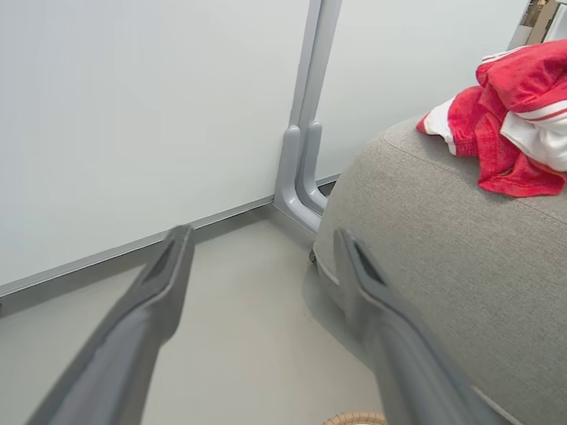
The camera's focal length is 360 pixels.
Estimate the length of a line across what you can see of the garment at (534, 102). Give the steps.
Actual span ≈ 15.1 cm
Edge pixels: (524, 46), (552, 194)
Span in pixels = √((552 - 524)² + (194 - 46)²) = 151 px
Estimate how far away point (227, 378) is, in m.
0.47
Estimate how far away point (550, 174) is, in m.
0.34
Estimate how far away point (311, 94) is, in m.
0.66
